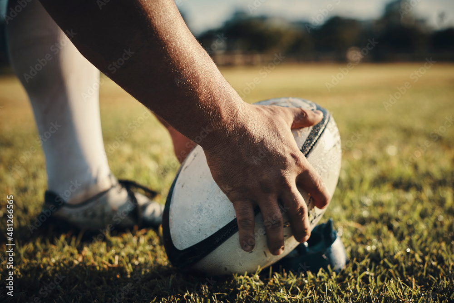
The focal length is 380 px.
- Depth estimate for the rugby ball seen at <215, 213>, please. In inches, please. Reply in plain English.
- Looks like 18.3 in.
- From where this photo was taken, how far away is the point at <136, 210> (inches)? Reply in plain English.
- Around 24.2 in.
- What's the range from the camera to the point at <56, 226> (inches)? Reply in plain English.
- That's 23.9 in.
- Quick one: depth of the point at <143, 62> (inches)? Reply in plain English.
- 13.3 in.
